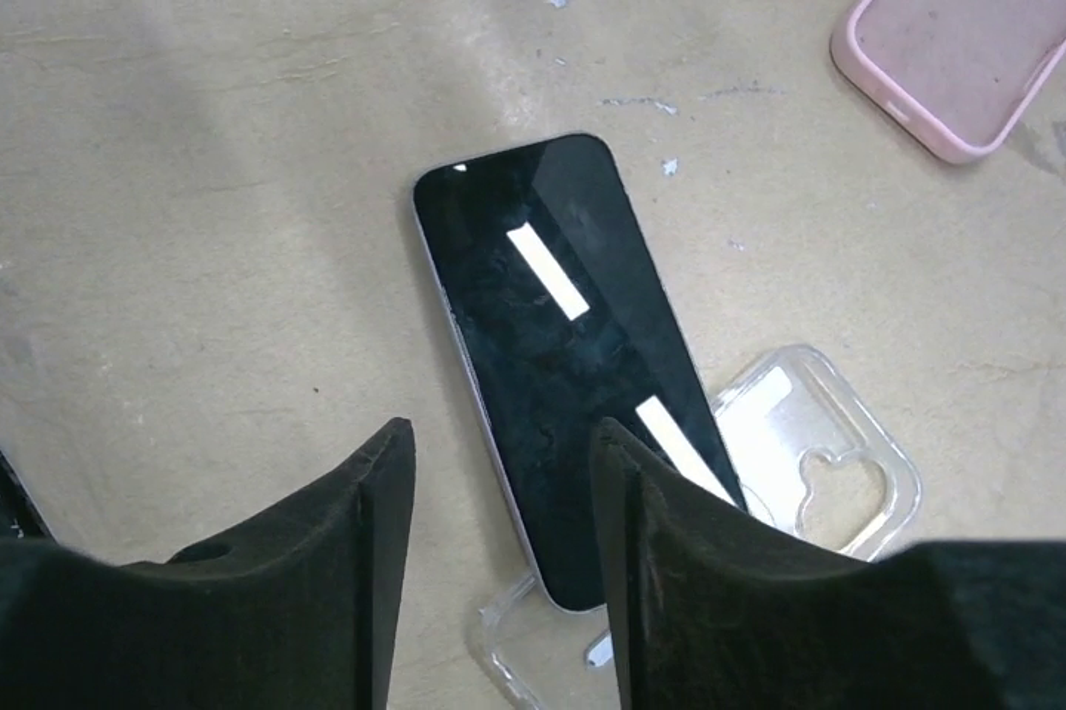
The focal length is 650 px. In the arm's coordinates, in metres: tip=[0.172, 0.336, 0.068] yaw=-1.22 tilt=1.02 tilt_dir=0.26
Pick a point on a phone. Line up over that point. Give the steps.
Phone: at (573, 351)
Where the gripper would land: (477, 434)
Error right in the picture ≈ 0.030 m
Error up in the picture ≈ 0.026 m
Picture right, in the arm's axes = (cos(yaw), sin(yaw)) = (cos(-1.22), sin(-1.22)) = (0.344, -0.939)
Picture up, in the arm's axes = (-sin(yaw), cos(yaw)) = (0.939, 0.344)
Move = error right × picture right + error up × picture up = 0.030 × (0.344, -0.939) + 0.026 × (0.939, 0.344) = (0.035, -0.019) m
Goal = tip + move = (0.172, 0.336) + (0.035, -0.019) = (0.207, 0.317) m
Length of the move = √(0.035² + (-0.019)²) = 0.040 m
Lined up before the move (within 0.02 m)? 0.040 ≥ 0.02, so no
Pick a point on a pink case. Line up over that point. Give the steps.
Pink case: at (952, 59)
Where the gripper would land: (477, 434)
Error right in the picture ≈ 0.185 m
Error up in the picture ≈ 0.145 m
Picture right, in the arm's axes = (cos(yaw), sin(yaw)) = (cos(-1.22), sin(-1.22)) = (0.344, -0.939)
Picture up, in the arm's axes = (-sin(yaw), cos(yaw)) = (0.939, 0.344)
Move = error right × picture right + error up × picture up = 0.185 × (0.344, -0.939) + 0.145 × (0.939, 0.344) = (0.200, -0.124) m
Goal = tip + move = (0.172, 0.336) + (0.200, -0.124) = (0.372, 0.212) m
Length of the move = √(0.200² + (-0.124)²) = 0.235 m
Lined up before the move (within 0.02 m)? 0.235 ≥ 0.02, so no
